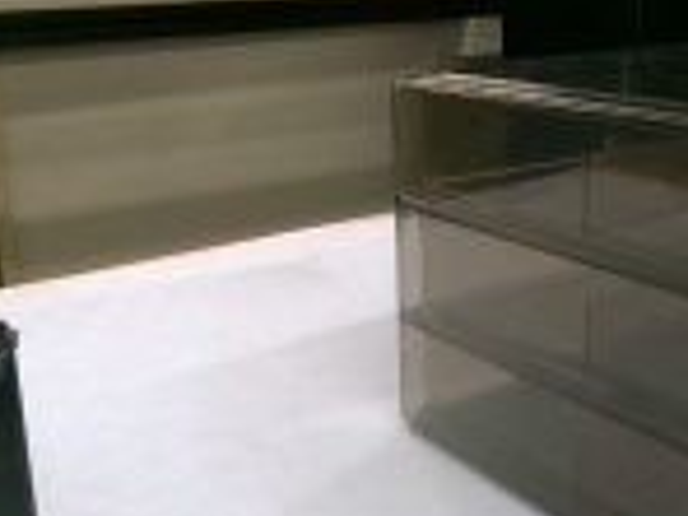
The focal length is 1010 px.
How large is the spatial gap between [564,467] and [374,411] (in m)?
0.079

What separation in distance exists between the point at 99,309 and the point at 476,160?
0.205 meters

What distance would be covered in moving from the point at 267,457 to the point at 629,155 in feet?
0.446

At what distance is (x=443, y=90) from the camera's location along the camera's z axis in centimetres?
25.5

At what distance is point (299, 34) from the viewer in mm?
1386

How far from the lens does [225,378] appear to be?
0.335m

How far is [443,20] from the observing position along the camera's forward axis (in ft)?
4.942

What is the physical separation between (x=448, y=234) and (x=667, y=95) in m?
0.072

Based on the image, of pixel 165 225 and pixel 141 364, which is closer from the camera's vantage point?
pixel 141 364

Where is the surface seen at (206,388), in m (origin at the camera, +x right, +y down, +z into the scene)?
(-0.044, 0.042, 0.331)

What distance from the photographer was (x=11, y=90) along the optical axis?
1209 mm

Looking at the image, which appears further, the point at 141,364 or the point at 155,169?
the point at 155,169

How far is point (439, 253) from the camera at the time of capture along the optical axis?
27.1cm

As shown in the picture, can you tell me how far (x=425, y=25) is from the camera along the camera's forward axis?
1.490m

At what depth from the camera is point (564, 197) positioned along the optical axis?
227 millimetres

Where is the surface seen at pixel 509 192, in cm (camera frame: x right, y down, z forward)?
(4.0, -1.6, 24.2)

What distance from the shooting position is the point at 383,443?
0.289 meters

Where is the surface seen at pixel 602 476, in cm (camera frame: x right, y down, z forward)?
(6.1, 5.2, 23.3)

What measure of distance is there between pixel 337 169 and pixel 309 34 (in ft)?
0.641

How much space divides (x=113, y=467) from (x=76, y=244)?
1.046 m
